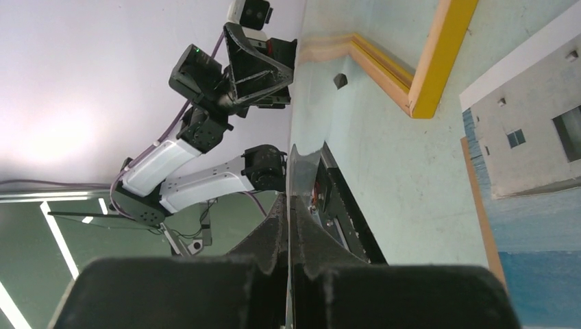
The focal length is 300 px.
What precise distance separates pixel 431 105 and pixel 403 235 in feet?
0.43

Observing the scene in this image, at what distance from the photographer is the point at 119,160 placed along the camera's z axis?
89.0 cm

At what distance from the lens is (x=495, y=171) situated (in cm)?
18.0

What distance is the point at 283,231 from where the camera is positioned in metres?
0.09

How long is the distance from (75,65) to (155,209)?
0.46 m

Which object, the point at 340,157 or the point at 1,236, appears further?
the point at 1,236

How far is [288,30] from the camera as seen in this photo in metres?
0.77

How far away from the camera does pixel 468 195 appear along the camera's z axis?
0.21m

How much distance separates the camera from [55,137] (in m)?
0.82

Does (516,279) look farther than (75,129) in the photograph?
No

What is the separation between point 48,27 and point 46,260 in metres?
1.01

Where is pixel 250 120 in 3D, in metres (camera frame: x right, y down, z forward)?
(-0.129, -0.134, 0.895)

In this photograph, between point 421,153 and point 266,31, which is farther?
point 266,31

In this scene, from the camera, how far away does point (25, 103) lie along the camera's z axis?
76.5 cm

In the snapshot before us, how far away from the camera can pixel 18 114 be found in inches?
30.63

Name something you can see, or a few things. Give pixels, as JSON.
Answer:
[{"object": "thin clear sheet", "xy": [295, 175]}]

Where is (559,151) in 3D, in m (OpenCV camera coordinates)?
(0.130, -0.006, 0.143)

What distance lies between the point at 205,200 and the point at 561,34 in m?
0.58
